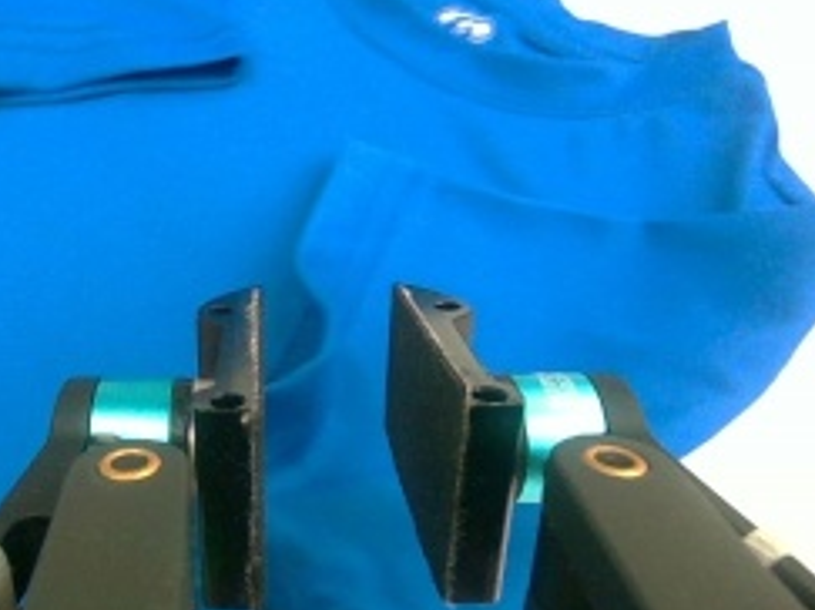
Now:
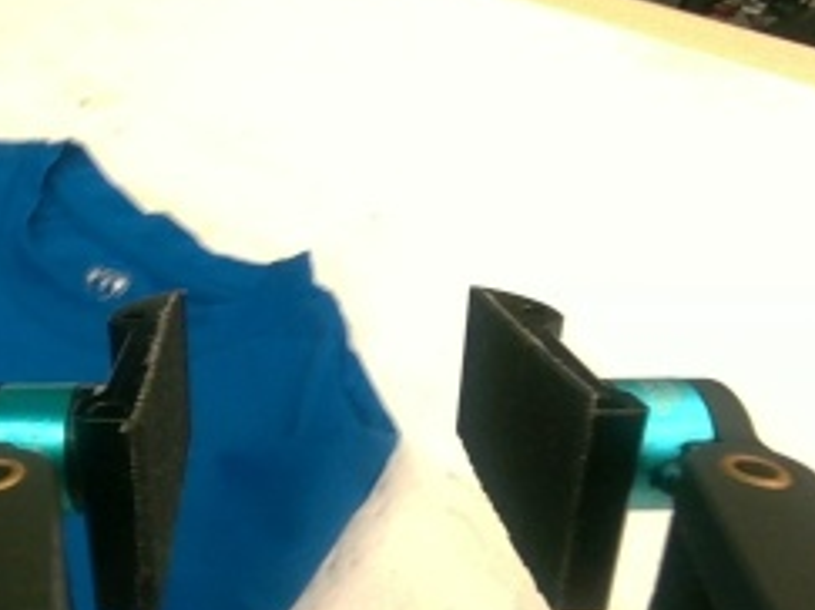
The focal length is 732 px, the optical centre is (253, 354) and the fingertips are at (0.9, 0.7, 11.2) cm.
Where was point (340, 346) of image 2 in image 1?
[772, 128]
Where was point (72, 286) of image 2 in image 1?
[421, 24]
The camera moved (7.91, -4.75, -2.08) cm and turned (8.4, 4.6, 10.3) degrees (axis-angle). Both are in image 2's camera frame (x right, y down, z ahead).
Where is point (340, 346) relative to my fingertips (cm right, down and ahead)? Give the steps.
In image 1: (772, 128)
Lens distortion: small
With the camera's turn undone = (772, 128) rotated by (-8.4, -4.6, -10.3) degrees = (636, 173)
Shift in x = 636 - 340 = 296 px
Pixels from centre = 636 - 253 = 383 px
Depth = (focal length · move right - pixels from centre · move ahead) / shift = (732 · 7.91 - 383 · (-2.08)) / 296 = (5790.12 - (-796.64)) / 296 = 6586.76 / 296 = 22.3 cm
Right of the camera = (x - centre x) · depth / focal length = (340 - 253) · 22.3 / 732 = 2.7 cm
Down from the camera = (y - centre y) · depth / focal length = (346 - 354) · 22.3 / 732 = -0.2 cm
From the fingertips = (right, down, depth) - fingertips = (2.7, -0.2, 22.3) - (0.9, 0.7, 11.2) = (1.8, -0.9, 11.1) cm
If I closed now, would that point be between the fingertips? no
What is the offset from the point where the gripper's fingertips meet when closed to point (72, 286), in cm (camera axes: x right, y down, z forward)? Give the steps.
In image 1: (421, 24)
Lens distortion: small
With the camera's turn undone = (421, 24) rotated by (-8.4, -4.6, -10.3) degrees = (305, 131)
Shift in x = 305 - 72 = 233 px
Pixels from centre = 305 - 253 = 52 px
Depth = (focal length · move right - pixels from centre · move ahead) / shift = (732 · 7.91 - 52 · (-2.08)) / 233 = (5790.12 - (-108.16)) / 233 = 5898.28 / 233 = 25.3 cm
Right of the camera = (x - centre x) · depth / focal length = (72 - 253) · 25.3 / 732 = -6.3 cm
Down from the camera = (y - centre y) · depth / focal length = (286 - 354) · 25.3 / 732 = -2.4 cm
From the fingertips = (right, down, depth) - fingertips = (-6.3, -2.4, 25.3) - (0.9, 0.7, 11.2) = (-7.2, -3.1, 14.1) cm
If I closed now, would that point be between the fingertips? no
